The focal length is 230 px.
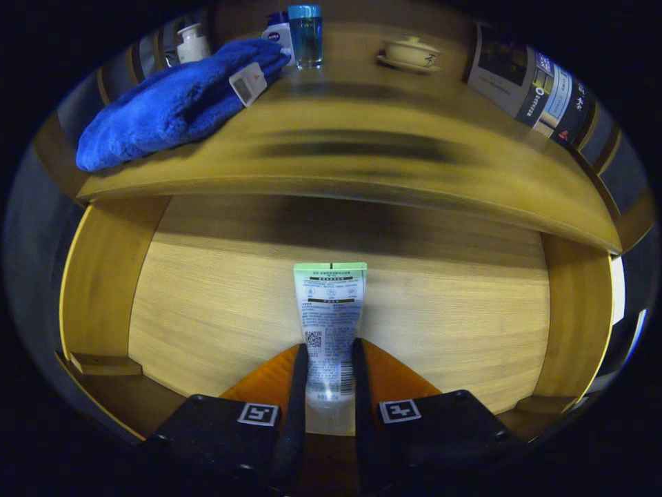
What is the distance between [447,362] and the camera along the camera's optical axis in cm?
16.5

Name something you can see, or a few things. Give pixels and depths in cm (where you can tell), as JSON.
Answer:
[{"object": "open drawer", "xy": [214, 311], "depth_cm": 19.2}, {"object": "tube", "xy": [329, 324]}, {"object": "counter", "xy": [365, 148], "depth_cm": 9.3}]

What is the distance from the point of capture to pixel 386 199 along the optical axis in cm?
9.0

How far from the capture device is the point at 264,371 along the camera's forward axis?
9.9cm

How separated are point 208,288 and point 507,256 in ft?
1.074

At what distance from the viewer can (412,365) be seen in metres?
0.167

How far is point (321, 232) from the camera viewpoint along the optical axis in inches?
8.54

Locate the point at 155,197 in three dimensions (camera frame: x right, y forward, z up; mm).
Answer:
(-216, 210, 75)

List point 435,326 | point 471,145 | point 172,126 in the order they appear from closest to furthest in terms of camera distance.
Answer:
point 172,126 < point 471,145 < point 435,326

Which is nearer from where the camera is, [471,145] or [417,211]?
[471,145]

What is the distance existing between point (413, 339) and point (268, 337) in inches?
5.10

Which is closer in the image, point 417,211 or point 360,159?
point 360,159

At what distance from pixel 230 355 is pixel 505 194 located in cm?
24.9

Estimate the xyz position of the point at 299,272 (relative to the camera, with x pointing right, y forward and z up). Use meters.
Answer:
(-0.019, 0.136, -0.017)

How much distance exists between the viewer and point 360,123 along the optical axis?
102 mm

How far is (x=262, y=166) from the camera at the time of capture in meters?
0.090

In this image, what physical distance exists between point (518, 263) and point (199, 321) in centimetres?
35.8

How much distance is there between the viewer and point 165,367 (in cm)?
16.5
